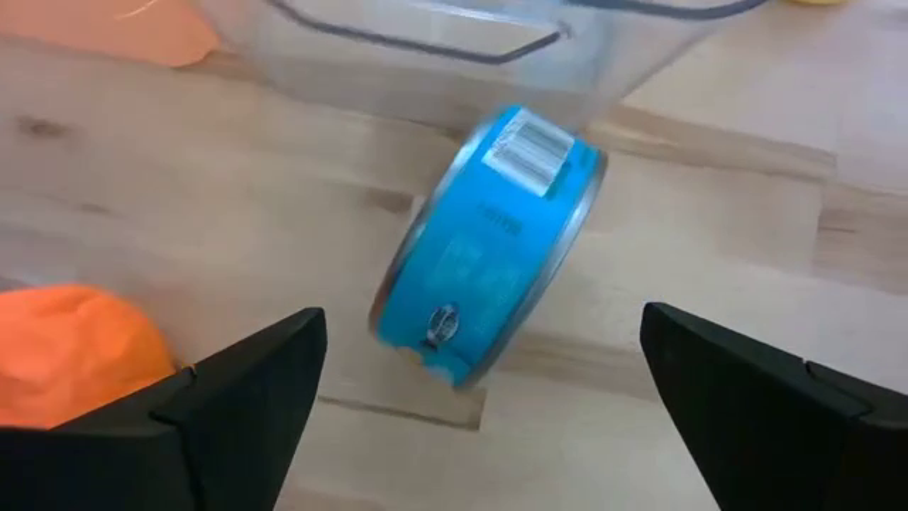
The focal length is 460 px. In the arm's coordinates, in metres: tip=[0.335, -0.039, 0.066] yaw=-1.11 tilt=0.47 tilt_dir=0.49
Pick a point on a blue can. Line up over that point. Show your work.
Blue can: pixel (483, 242)
Going straight down, the gripper lands at: (494, 330)
Gap right in the picture ≈ -0.003 m
Gap up in the picture ≈ 0.021 m
Picture right, in the arm's axes = (cos(yaw), sin(yaw)) = (cos(-1.11), sin(-1.11)) = (0.445, -0.896)
Picture up, in the arm's axes = (-sin(yaw), cos(yaw)) = (0.896, 0.445)
Move = gap right · picture right + gap up · picture up = -0.003 · (0.445, -0.896) + 0.021 · (0.896, 0.445) = (0.017, 0.012) m
Goal = tip + move = (0.335, -0.039) + (0.017, 0.012) = (0.352, -0.027) m
Length of the move = √(0.017² + 0.012²) = 0.021 m
Lined up to begin with (within 0.02 m)? 0.021 ≥ 0.02, so no
